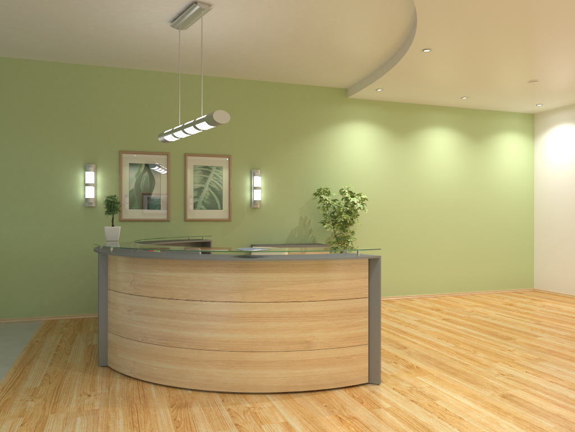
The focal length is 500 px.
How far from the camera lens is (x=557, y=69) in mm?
6591

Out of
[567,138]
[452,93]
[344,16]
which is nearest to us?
[344,16]

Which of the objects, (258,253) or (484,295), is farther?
(484,295)

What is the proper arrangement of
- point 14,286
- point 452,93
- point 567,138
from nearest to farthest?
1. point 14,286
2. point 452,93
3. point 567,138

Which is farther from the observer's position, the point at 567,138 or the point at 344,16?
the point at 567,138

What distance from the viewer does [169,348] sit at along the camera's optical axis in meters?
4.07

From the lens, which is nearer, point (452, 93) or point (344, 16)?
point (344, 16)

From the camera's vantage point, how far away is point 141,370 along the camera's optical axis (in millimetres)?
4222

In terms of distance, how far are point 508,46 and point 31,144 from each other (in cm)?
613

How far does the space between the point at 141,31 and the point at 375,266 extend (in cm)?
378

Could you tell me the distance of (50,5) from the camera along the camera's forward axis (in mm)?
4974

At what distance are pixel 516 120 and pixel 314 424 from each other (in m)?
7.90

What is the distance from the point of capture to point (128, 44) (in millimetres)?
6096

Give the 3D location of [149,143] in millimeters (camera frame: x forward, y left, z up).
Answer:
(7168, 1992, 1039)

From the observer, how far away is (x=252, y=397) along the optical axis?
3.87 meters

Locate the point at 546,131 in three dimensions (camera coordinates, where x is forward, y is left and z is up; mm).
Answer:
(9162, -4768, 1555)

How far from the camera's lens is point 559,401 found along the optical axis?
378 cm

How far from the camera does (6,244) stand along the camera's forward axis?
6.58 m

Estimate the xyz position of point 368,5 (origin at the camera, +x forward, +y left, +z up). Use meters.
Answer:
(4.95, -0.81, 2.09)

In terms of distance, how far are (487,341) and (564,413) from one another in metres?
2.06

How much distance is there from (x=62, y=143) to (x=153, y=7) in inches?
107

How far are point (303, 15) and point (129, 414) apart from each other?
4.08 meters

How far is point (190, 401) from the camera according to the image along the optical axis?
3.78m
